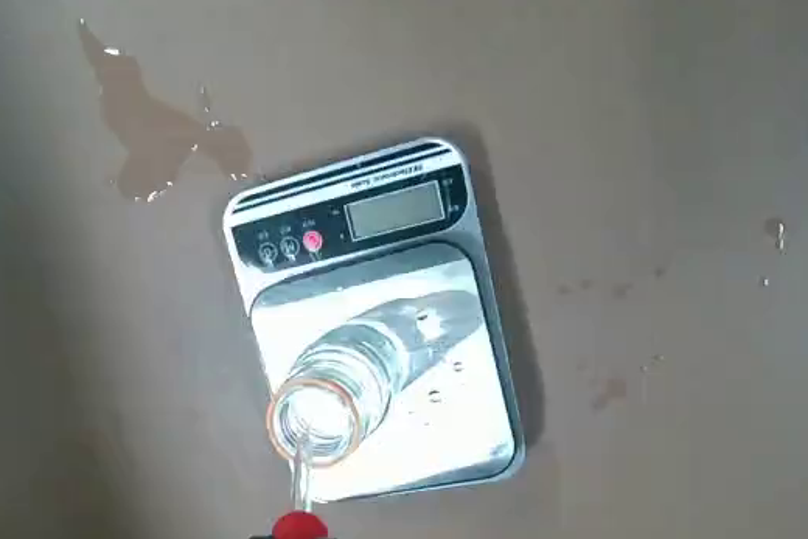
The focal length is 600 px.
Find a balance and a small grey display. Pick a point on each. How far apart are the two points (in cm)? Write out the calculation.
Balance: pixel (361, 264), depth: about 34.5 cm
Small grey display: pixel (409, 207), depth: about 33.7 cm
Offset in the image plane: about 4.1 cm
Depth offset = 34.5 - 33.7 = 0.8 cm
Total distance = sqrt(offset in the image plane^2 + depth offset^2) = sqrt(4.1^2 + 0.8^2) = 4.2 cm
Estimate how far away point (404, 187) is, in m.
0.336
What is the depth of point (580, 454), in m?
0.370
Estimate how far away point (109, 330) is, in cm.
42.7
